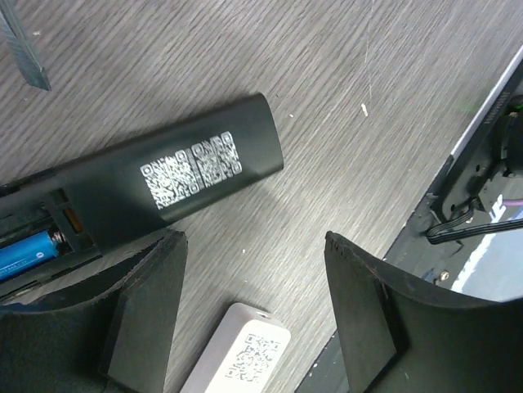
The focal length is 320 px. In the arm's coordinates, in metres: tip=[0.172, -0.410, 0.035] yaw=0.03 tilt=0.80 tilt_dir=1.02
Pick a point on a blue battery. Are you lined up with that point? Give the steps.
Blue battery: pixel (37, 249)
Spot straight below the gripper: (235, 225)
Offset right in the image ≈ -0.084 m
Offset up in the image ≈ 0.009 m (measured parallel to the ground, though from here the point appears below the landing spot)
Image right, in the arm's axes = (cos(yaw), sin(yaw)) = (cos(0.03), sin(0.03)) = (1.000, 0.030)
Image up, in the arm's axes = (-sin(yaw), cos(yaw)) = (-0.030, 1.000)
Move = offset right × image right + offset up × image up = -0.084 × (1.000, 0.030) + 0.009 × (-0.030, 1.000) = (-0.084, 0.006) m
New position = tip + move = (0.172, -0.410) + (-0.084, 0.006) = (0.088, -0.404) m
Length of the move = √((-0.084)² + 0.006²) = 0.084 m
Lined up (within 0.02 m)? 0.084 ≥ 0.02, so no
